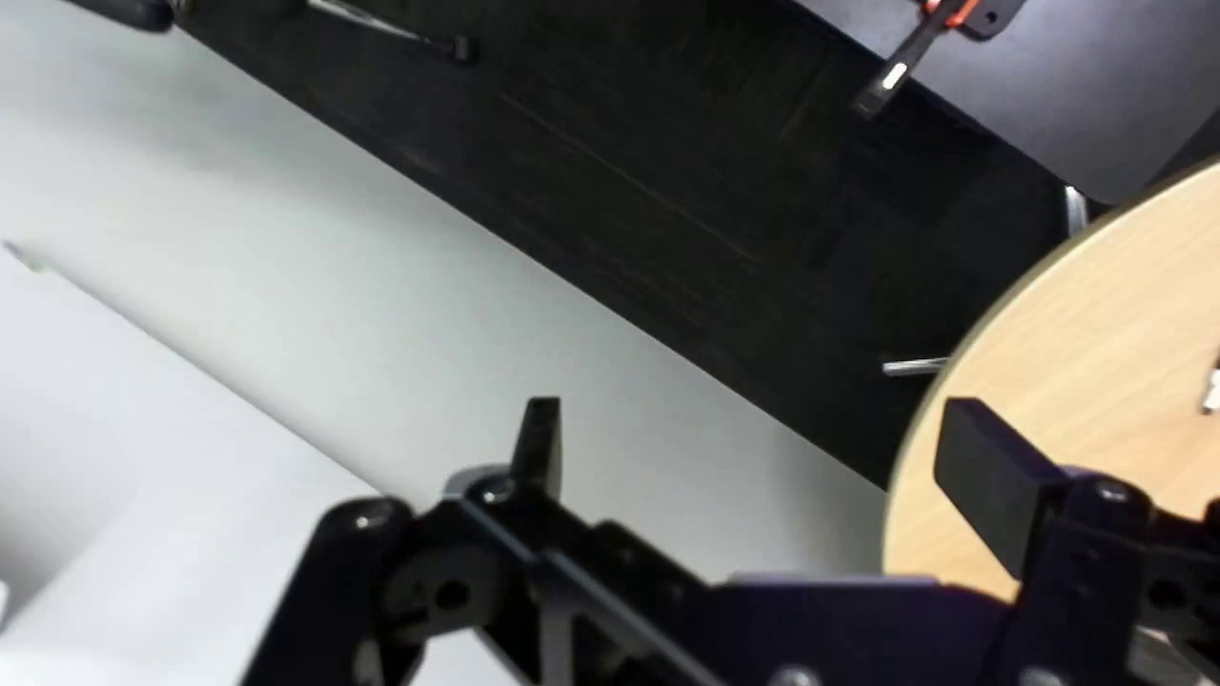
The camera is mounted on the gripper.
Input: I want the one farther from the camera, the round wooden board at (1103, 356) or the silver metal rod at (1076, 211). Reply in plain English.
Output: The more distant is the silver metal rod.
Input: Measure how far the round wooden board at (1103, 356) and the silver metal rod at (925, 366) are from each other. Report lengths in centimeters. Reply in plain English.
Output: My estimate is 69.9 cm.
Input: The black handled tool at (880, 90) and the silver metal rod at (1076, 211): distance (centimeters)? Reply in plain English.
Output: Around 82.4 cm, point to point.
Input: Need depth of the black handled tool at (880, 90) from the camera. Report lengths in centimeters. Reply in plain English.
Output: The depth is 49.8 cm.
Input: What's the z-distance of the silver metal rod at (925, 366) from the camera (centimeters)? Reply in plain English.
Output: Around 123.6 cm.
